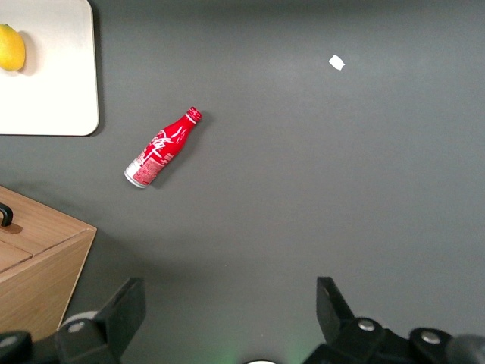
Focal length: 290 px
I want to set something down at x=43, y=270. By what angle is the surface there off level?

About 85 degrees

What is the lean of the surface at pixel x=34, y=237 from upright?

About 6 degrees

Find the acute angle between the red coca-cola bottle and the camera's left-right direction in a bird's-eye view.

About 45 degrees

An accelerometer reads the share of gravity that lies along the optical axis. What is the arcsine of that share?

About 81 degrees

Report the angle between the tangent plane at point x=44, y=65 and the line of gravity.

About 90 degrees

